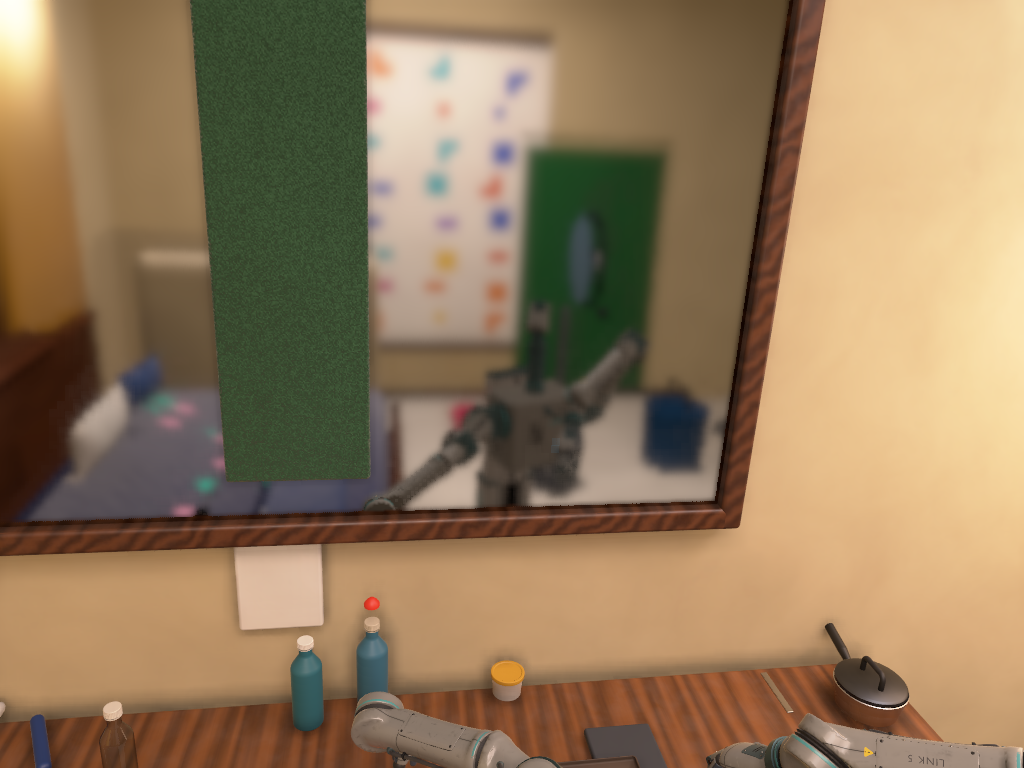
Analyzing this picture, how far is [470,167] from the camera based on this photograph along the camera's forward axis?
4.433 feet

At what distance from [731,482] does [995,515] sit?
0.735 meters

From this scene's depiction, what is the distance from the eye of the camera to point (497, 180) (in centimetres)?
136.6

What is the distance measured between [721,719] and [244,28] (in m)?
1.613

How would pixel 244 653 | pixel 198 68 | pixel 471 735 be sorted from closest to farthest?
pixel 471 735, pixel 198 68, pixel 244 653

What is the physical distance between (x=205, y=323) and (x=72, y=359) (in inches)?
9.24

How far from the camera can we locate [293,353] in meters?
1.402

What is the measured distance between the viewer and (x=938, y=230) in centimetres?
157.7

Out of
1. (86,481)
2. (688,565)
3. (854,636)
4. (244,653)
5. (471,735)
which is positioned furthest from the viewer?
(854,636)

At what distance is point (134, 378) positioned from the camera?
1377 mm

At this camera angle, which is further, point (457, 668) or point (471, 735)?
point (457, 668)

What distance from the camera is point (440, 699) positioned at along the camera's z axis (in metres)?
1.681

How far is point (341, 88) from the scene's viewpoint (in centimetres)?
127.2

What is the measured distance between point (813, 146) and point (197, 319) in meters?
1.183

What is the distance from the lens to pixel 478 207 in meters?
1.376

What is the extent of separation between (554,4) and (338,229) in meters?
0.522

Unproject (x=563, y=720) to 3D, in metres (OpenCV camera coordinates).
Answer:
(0.109, 0.712, 1.640)

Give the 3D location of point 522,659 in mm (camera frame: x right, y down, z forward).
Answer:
(24, 625, 1759)

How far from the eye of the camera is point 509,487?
1.567 m

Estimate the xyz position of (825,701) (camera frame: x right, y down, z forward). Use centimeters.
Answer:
(70.2, 71.1, 173.5)

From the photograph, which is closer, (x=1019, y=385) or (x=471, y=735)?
(x=471, y=735)

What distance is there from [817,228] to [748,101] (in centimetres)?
30.4

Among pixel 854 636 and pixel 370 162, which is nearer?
pixel 370 162
